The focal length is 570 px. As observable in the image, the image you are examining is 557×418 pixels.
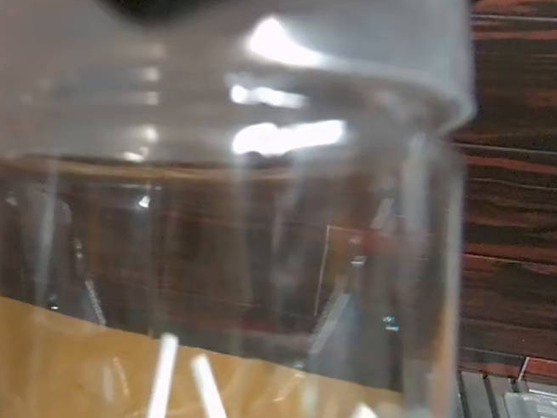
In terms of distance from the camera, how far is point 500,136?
61.3cm

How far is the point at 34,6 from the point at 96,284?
0.025 meters

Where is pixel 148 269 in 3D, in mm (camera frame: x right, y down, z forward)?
(-13, 6, 56)

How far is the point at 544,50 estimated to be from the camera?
587 millimetres

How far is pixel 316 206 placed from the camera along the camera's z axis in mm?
66

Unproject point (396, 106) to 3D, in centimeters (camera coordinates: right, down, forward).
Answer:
(1.0, -0.8, 5.5)

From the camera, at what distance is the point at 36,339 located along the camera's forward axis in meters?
0.049

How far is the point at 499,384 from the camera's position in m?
0.692

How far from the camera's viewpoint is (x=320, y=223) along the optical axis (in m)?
0.066

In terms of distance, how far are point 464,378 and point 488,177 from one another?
221mm

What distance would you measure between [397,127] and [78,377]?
37mm

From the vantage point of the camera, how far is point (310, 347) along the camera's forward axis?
0.212ft

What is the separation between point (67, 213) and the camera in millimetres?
52

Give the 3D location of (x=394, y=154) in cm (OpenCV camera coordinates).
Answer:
(1.1, -0.5, 6.0)

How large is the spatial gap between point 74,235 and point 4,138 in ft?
0.037

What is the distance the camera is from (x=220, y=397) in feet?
0.197
